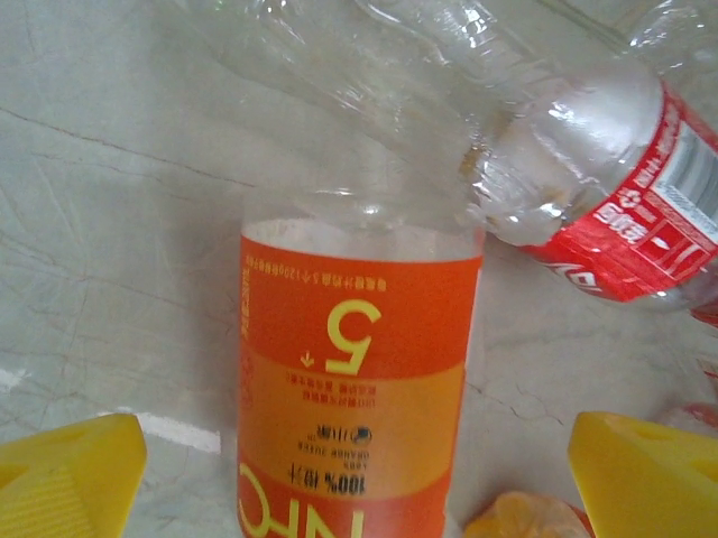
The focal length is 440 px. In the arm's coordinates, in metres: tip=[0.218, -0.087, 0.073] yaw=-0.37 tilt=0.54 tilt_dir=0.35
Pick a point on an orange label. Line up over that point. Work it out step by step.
Orange label: pixel (359, 382)
Going straight down, the gripper lands at: (356, 437)
Offset right in the picture: about -0.001 m
Offset up in the picture: about 0.014 m
Picture right, in the arm's axes = (cos(yaw), sin(yaw)) = (cos(-0.37), sin(-0.37)) = (0.932, -0.362)
Picture up, in the arm's axes = (-sin(yaw), cos(yaw)) = (0.362, 0.932)
Move = offset right * picture right + offset up * picture up = -0.001 * (0.932, -0.362) + 0.014 * (0.362, 0.932) = (0.004, 0.013) m
New position = tip + move = (0.218, -0.087) + (0.004, 0.013) = (0.222, -0.074) m
Distance to move = sqrt(0.004^2 + 0.013^2) = 0.014 m
Lined up already (within 0.02 m)? 0.014 < 0.02, so yes
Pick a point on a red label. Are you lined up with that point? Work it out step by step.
Red label: pixel (617, 214)
Going straight down, the gripper lands at: (356, 437)
Offset right in the picture: about 0.072 m
Offset up in the picture: about 0.046 m
Picture right, in the arm's axes = (cos(yaw), sin(yaw)) = (cos(-0.37), sin(-0.37)) = (0.932, -0.362)
Picture up, in the arm's axes = (-sin(yaw), cos(yaw)) = (0.362, 0.932)
Move = offset right * picture right + offset up * picture up = 0.072 * (0.932, -0.362) + 0.046 * (0.362, 0.932) = (0.084, 0.017) m
New position = tip + move = (0.218, -0.087) + (0.084, 0.017) = (0.302, -0.070) m
Distance to move = sqrt(0.084^2 + 0.017^2) = 0.086 m
Lined up (within 0.02 m)? 0.086 >= 0.02, so no
